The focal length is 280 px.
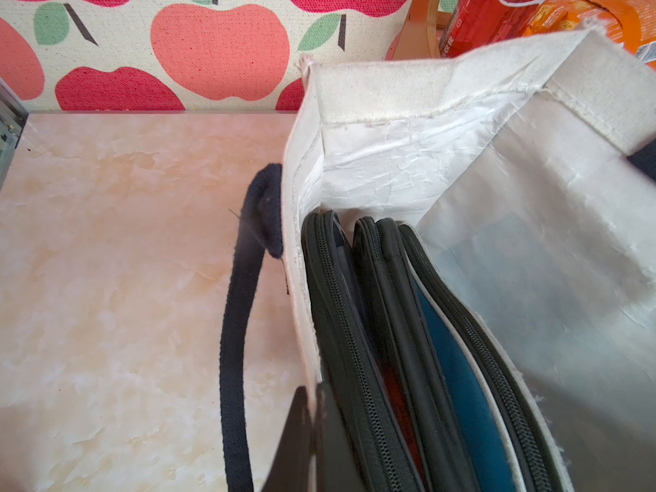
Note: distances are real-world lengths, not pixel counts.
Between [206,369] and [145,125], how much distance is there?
0.343m

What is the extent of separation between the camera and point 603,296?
0.166 metres

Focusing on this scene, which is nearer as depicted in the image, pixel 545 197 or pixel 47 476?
pixel 545 197

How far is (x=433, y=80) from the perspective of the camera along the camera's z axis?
0.129 meters

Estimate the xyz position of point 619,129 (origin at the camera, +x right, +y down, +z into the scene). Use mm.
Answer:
(140, -53, 144)

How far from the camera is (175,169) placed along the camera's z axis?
0.373 metres

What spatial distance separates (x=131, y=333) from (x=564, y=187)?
1.273 feet

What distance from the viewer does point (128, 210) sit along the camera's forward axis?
34.0 cm

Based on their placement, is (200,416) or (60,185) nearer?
(200,416)

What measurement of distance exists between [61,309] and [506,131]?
1.444 feet

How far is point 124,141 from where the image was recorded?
376 mm

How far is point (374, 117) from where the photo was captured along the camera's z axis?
13.7 cm

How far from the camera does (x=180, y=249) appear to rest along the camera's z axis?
33.3 centimetres

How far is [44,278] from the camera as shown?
293mm

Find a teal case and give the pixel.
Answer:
(459, 362)

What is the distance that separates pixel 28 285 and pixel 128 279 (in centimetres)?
10.6

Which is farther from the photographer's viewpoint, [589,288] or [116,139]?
[116,139]

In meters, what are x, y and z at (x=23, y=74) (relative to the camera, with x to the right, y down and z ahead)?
(-0.425, -0.225, 0.347)
